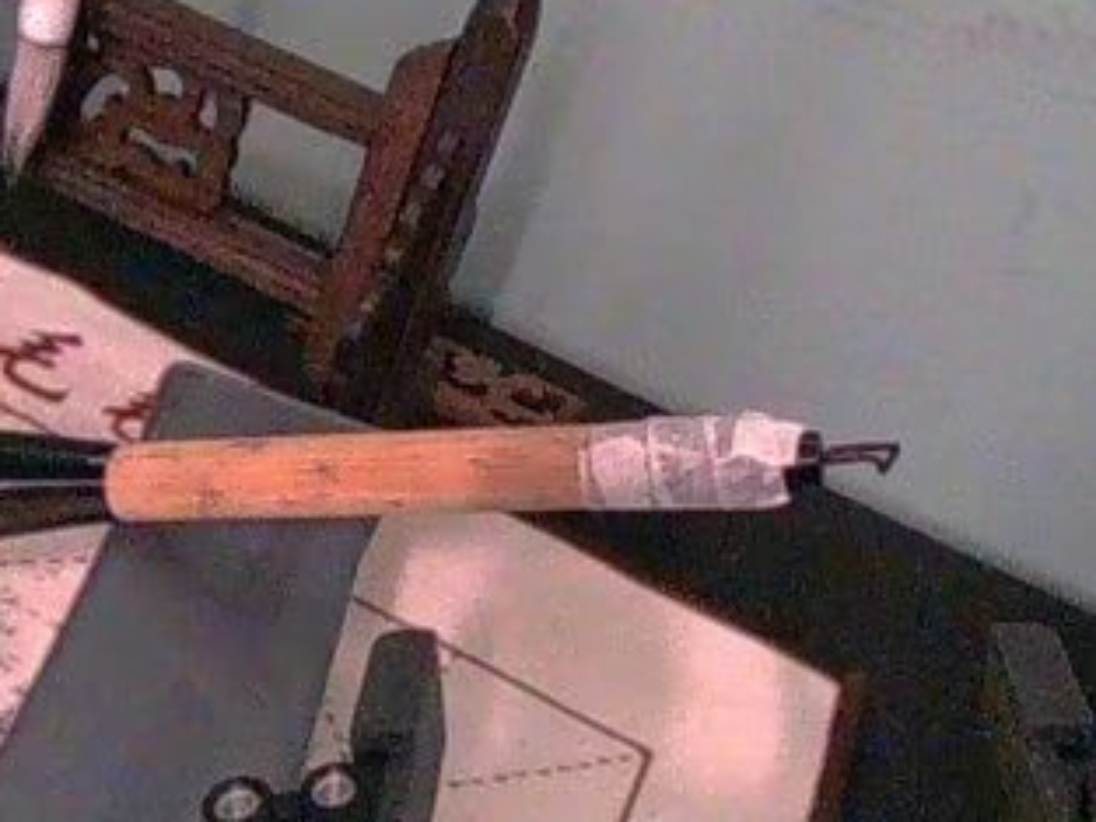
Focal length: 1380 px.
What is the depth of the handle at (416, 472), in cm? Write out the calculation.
Real size ≈ 11.4 cm
Endpoints: (106, 485), (802, 458)
Apparent size = √((802 - 106)² + (485 - 458)²) = 697 px
Depth = focal length × real size / apparent size = 1380 × 11.4 / 697 = 22.6 cm
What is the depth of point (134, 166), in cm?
33.7
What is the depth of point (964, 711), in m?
0.371
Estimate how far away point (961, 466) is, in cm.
44.0
